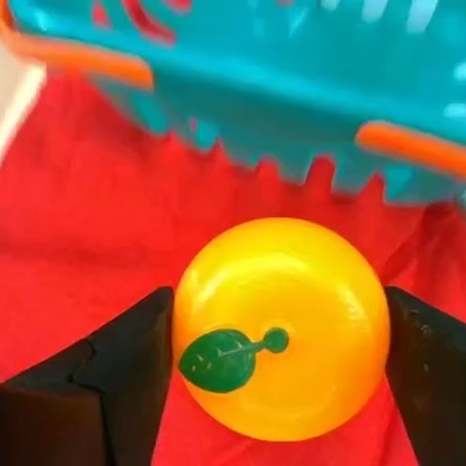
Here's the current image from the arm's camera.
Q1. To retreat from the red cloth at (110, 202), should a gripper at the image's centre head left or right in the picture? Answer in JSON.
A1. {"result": "right"}

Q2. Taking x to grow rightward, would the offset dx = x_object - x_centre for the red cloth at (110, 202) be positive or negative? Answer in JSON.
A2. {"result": "negative"}

